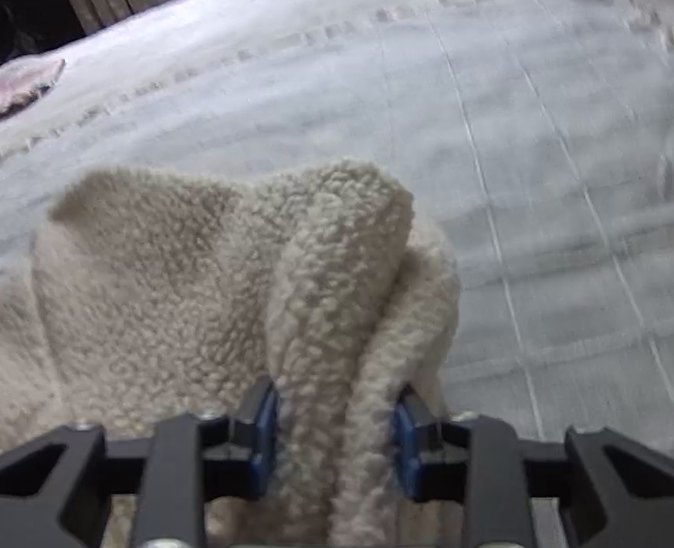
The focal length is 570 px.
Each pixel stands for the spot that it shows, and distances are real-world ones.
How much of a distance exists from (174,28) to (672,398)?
1.176 meters

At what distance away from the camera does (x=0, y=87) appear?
1.255 meters

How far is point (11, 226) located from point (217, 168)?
0.317 meters

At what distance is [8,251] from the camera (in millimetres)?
608

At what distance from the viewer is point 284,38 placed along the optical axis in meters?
0.819

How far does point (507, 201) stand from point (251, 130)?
328 millimetres

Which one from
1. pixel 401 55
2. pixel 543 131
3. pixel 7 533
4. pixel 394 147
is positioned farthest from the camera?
pixel 401 55

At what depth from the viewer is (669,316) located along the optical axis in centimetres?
28.4

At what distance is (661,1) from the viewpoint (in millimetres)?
549

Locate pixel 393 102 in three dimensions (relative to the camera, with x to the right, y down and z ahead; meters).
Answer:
(0.058, -0.175, 0.565)

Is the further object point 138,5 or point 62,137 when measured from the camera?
point 138,5

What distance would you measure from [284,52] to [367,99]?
247 mm

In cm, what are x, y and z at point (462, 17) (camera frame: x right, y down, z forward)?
(16.3, -32.9, 67.4)

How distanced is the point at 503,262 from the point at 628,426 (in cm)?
14.2

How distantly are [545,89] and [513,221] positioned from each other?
0.615ft

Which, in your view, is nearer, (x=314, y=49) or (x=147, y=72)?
(x=314, y=49)

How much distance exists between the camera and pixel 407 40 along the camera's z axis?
0.673 meters

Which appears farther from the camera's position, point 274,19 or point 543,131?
point 274,19

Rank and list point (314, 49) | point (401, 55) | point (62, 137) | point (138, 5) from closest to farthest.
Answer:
point (401, 55)
point (314, 49)
point (62, 137)
point (138, 5)

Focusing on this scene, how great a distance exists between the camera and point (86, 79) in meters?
1.073

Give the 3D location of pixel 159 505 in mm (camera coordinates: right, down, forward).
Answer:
(-23, 30, 67)

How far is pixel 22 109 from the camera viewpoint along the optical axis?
1.115m

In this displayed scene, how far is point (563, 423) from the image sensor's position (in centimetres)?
26.6
